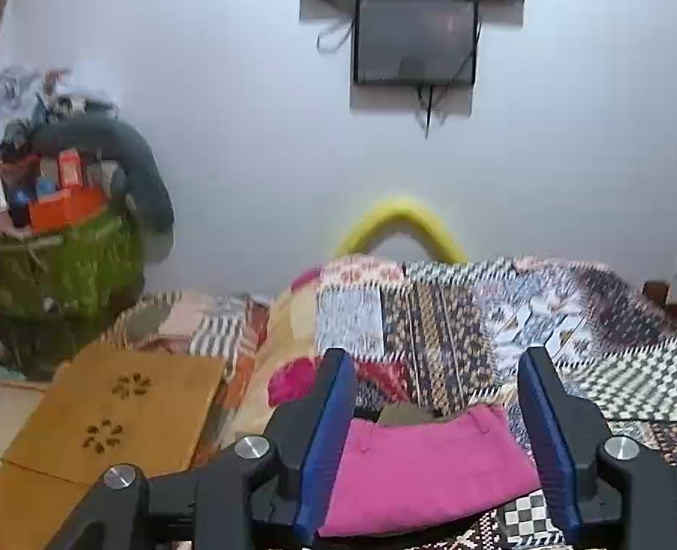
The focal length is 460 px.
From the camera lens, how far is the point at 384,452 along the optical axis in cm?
52.6

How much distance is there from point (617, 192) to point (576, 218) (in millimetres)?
203

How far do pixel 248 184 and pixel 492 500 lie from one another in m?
1.388

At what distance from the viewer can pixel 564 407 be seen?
3.47 inches

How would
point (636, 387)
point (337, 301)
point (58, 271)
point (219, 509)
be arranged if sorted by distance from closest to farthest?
point (219, 509) < point (636, 387) < point (337, 301) < point (58, 271)

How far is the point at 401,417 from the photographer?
61.1cm

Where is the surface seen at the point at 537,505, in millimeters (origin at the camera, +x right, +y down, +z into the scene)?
(195, 248, 409)

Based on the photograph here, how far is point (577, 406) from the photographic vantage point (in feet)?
0.289

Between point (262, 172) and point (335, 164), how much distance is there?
0.863 ft

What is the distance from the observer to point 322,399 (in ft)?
0.329

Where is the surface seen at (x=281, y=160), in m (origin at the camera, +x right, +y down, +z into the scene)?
(-0.205, -0.392, 1.565)

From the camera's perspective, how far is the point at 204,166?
1592mm

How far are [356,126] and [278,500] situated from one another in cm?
152.4

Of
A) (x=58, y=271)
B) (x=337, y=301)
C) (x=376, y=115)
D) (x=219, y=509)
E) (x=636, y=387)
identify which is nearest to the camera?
(x=219, y=509)

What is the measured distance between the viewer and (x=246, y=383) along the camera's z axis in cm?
88.6

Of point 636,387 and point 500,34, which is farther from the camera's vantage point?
point 500,34

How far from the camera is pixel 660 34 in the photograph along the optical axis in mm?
1239

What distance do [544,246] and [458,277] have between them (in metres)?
0.894

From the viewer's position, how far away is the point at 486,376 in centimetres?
72.6

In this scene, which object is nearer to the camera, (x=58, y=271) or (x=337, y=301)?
(x=337, y=301)

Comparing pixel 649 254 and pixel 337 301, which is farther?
pixel 649 254

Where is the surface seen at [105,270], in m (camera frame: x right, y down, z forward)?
(-0.789, -0.003, 1.408)

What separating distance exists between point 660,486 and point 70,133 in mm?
1676
